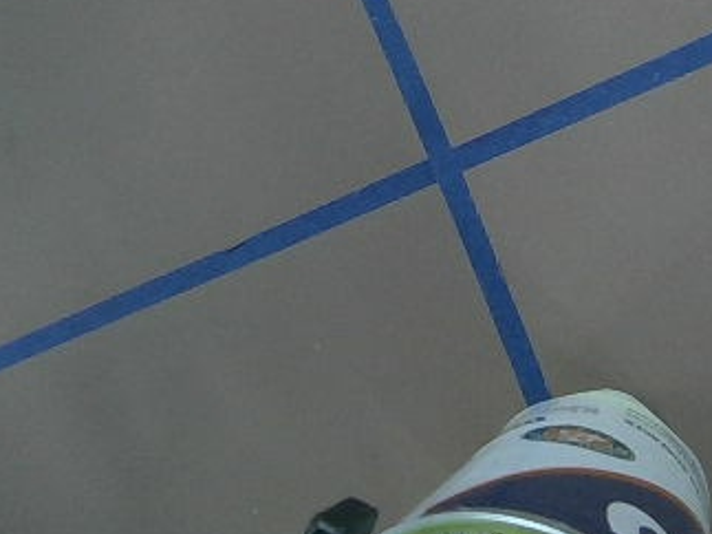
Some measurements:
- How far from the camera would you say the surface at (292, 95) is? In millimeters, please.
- Roughly 413 millimeters.
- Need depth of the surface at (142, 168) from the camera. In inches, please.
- 17.1 inches.
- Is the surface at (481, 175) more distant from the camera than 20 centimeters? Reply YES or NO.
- YES.
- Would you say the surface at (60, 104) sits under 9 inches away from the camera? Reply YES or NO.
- NO.
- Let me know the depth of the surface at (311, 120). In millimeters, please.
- Estimated at 410 millimeters.
